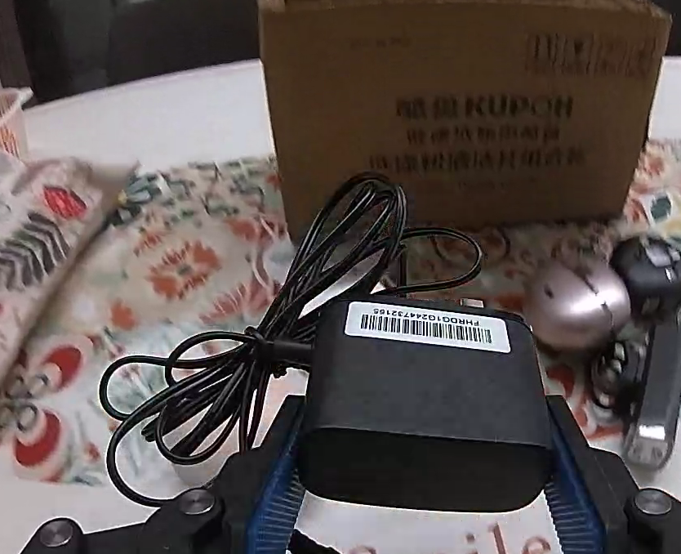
Figure out whether the spot at (552, 422) or the spot at (35, 404) is nearer the camera.
1. the spot at (35, 404) 2. the spot at (552, 422)
2
What is the distance between the camera and the spot at (552, 292)?
1. 397mm 2. 130mm 3. 227mm
3
Nearer to camera: the spot at (200, 73), or the spot at (313, 454)?
1. the spot at (200, 73) 2. the spot at (313, 454)
2
